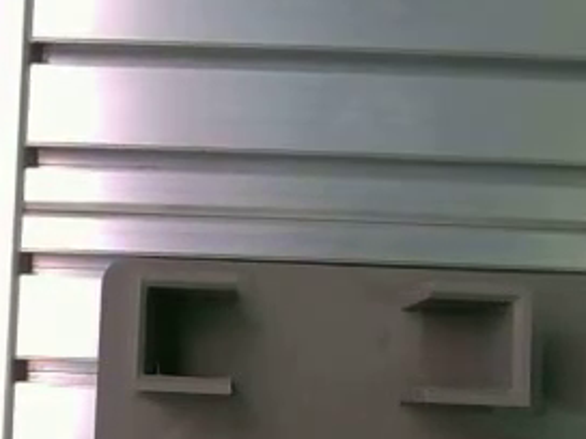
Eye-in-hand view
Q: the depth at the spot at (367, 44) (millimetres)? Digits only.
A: 337
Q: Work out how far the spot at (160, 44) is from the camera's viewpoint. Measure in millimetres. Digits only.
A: 329
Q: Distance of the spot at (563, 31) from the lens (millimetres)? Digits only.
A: 345
